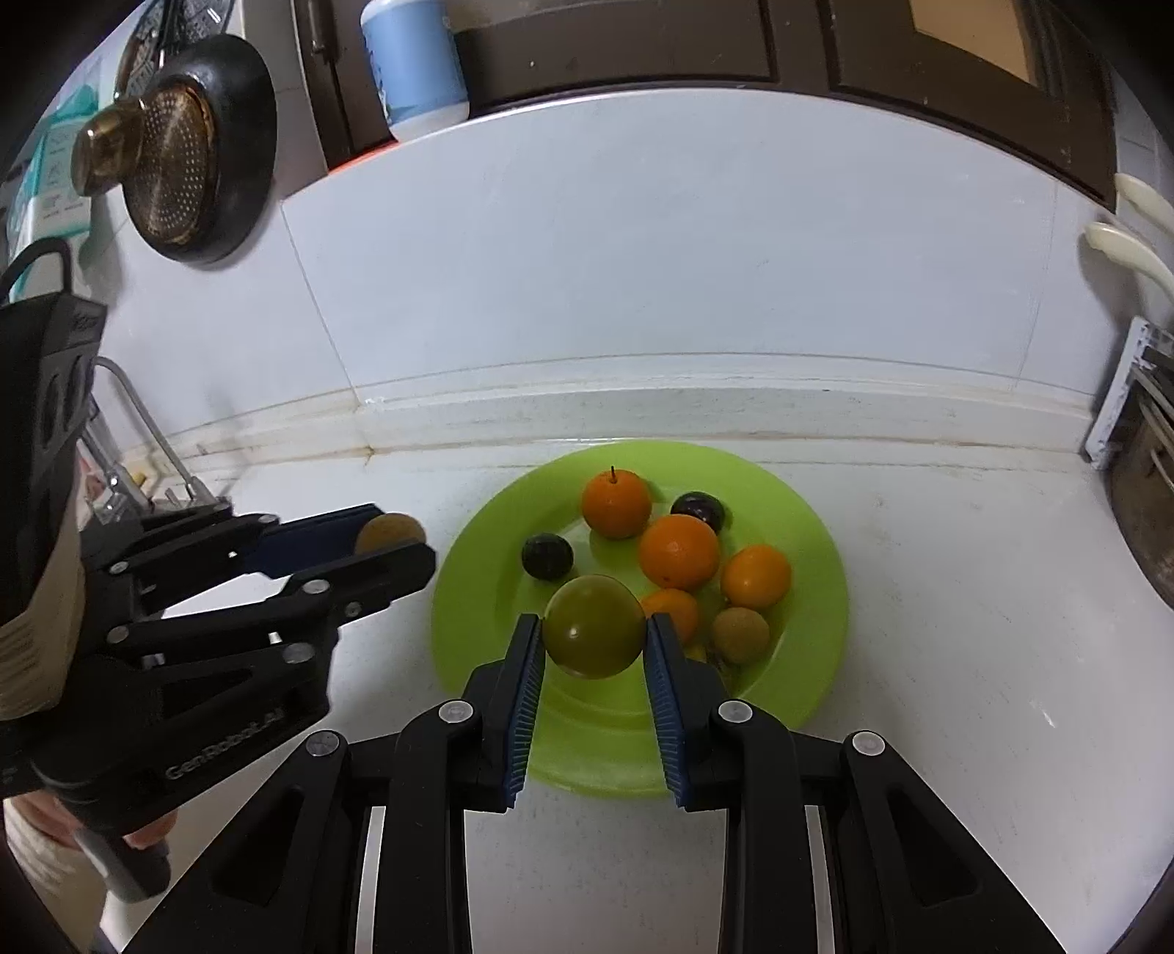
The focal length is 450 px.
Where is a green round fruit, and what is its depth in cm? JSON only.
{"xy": [593, 624], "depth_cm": 10.8}
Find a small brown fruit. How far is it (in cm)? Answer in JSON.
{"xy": [742, 635], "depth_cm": 18.7}
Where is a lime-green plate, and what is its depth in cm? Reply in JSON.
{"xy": [469, 624], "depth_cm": 22.2}
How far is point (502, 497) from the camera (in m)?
0.280
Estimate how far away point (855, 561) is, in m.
0.228
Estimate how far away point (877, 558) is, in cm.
22.7
